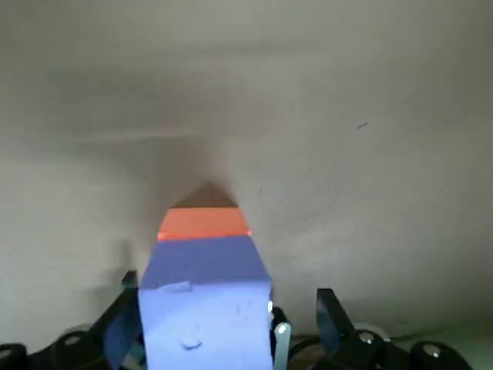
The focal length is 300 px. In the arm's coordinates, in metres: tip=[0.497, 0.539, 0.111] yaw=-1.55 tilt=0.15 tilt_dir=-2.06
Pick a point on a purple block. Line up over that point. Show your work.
Purple block: at (204, 292)
Where the gripper would land: (231, 290)
Offset right in the picture: about -0.013 m
Offset up in the picture: about 0.017 m
Picture right, in the arm's axes = (cos(yaw), sin(yaw)) = (cos(-1.55), sin(-1.55)) = (0.021, -1.000)
Picture up, in the arm's axes = (-sin(yaw), cos(yaw)) = (1.000, 0.021)
Move = offset right * picture right + offset up * picture up = -0.013 * (0.021, -1.000) + 0.017 * (1.000, 0.021) = (0.017, 0.013) m
New position = tip + move = (0.497, 0.539) + (0.017, 0.013) = (0.514, 0.552) m
Distance to move = sqrt(0.017^2 + 0.013^2) = 0.021 m
Already lined up (within 0.02 m)? 0.021 >= 0.02, so no
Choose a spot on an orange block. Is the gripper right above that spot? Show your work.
Orange block: at (201, 223)
Where the gripper would land: (231, 290)
Offset right in the picture: about -0.016 m
Offset up in the picture: about 0.019 m
Picture right, in the arm's axes = (cos(yaw), sin(yaw)) = (cos(-1.55), sin(-1.55)) = (0.021, -1.000)
Picture up, in the arm's axes = (-sin(yaw), cos(yaw)) = (1.000, 0.021)
Move = offset right * picture right + offset up * picture up = -0.016 * (0.021, -1.000) + 0.019 * (1.000, 0.021) = (0.019, 0.016) m
New position = tip + move = (0.497, 0.539) + (0.019, 0.016) = (0.516, 0.555) m
Distance to move = sqrt(0.019^2 + 0.016^2) = 0.025 m
Lined up (within 0.02 m)? 0.025 >= 0.02, so no
